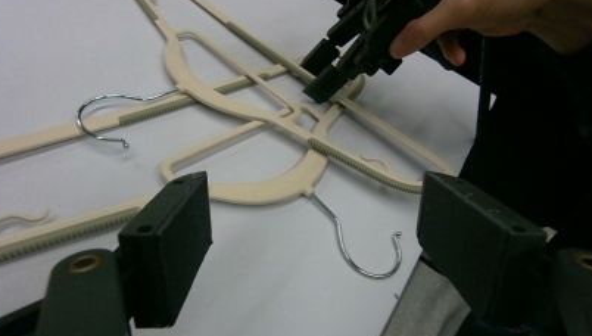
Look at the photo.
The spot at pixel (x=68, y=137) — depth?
0.20 m
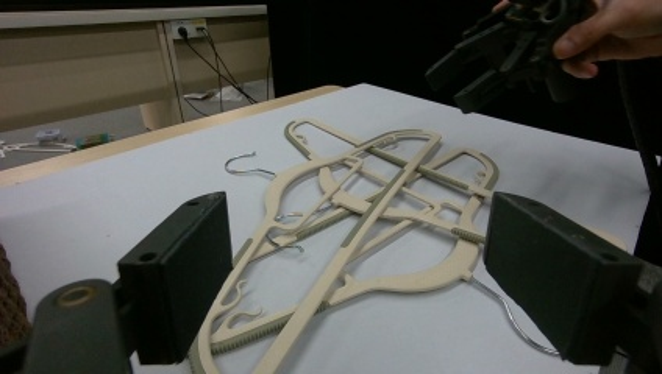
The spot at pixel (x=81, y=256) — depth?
0.27 m
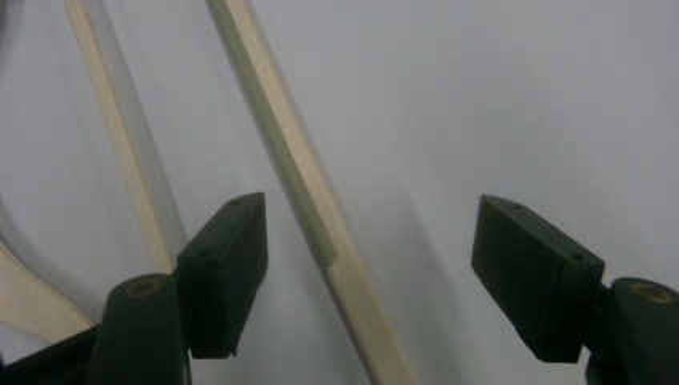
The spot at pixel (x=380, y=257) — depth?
0.12 m
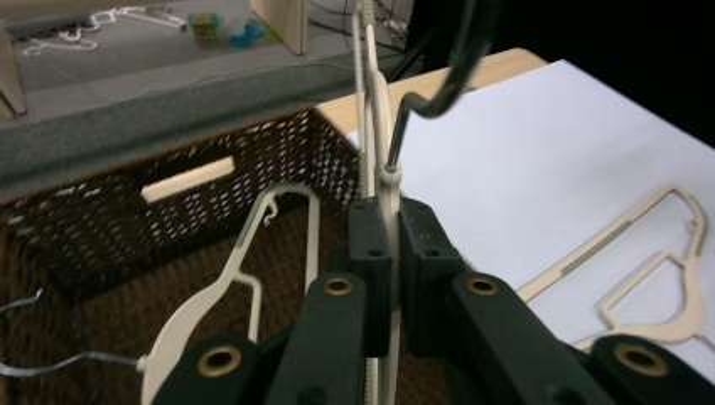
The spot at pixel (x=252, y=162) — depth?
0.35 m
